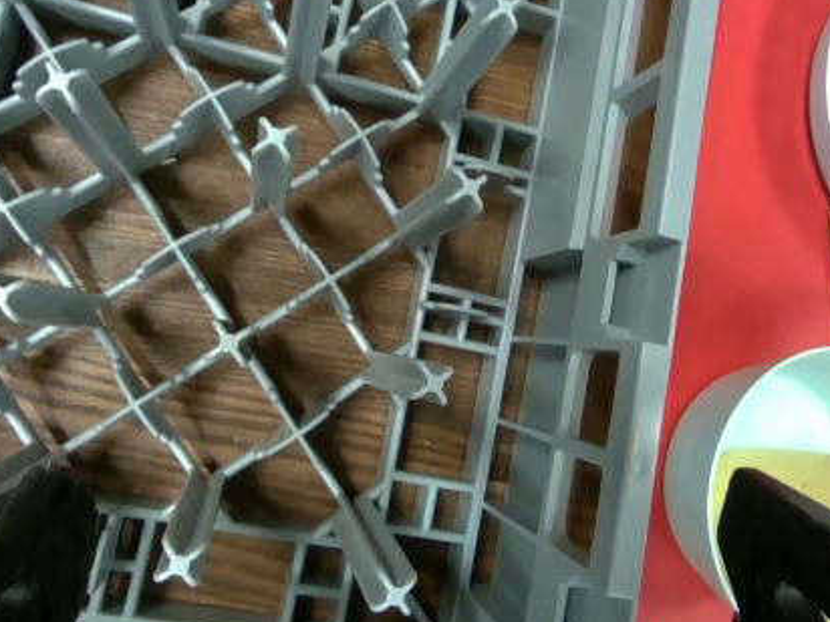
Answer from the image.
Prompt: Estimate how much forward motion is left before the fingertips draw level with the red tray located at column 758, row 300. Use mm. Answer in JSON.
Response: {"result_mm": 189}

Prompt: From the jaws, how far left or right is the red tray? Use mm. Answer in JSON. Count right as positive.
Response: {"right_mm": 159}

